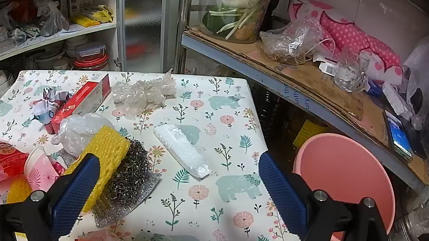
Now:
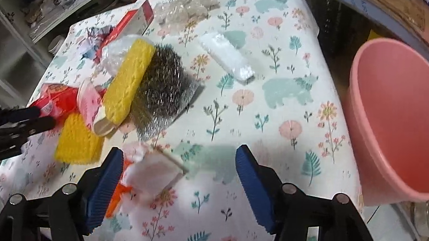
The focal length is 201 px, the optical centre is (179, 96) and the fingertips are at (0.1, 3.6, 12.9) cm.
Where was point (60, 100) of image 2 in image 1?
[7, 164]
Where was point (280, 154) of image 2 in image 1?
[235, 240]
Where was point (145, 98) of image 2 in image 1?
[108, 188]
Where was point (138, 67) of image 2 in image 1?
[113, 161]
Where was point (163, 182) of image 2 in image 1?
out of view
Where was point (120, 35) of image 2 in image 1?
[79, 109]
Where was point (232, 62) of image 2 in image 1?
[189, 159]
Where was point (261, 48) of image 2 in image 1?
[214, 145]
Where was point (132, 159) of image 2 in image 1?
out of view
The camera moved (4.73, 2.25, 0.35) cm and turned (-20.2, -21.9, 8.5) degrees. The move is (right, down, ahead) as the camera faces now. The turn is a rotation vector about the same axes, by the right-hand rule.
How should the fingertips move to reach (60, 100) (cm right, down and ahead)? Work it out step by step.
Match in image 1: (7, 164)
Lens distortion: too large to triangulate
Depth by eye ~ 22.9 cm
Right of the camera ~ -15.5 cm
Down from the camera ~ 0.5 cm
From the fingertips = (right, down, depth) - fingertips = (-15.5, 0.5, 22.9) - (0.1, 3.6, 12.9) = (-15.6, -3.1, 10.0) cm
Between the fingers? no
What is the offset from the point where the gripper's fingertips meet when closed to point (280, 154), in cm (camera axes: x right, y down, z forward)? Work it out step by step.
Match in image 1: (235, 240)
Lens distortion: too large to triangulate
Depth by eye ~ 15.8 cm
Right of the camera ~ 9.0 cm
Down from the camera ~ 5.2 cm
From the fingertips = (right, down, depth) - fingertips = (9.0, 5.2, 15.8) - (0.1, 3.6, 12.9) = (8.9, 1.6, 2.9) cm
Between the fingers? no
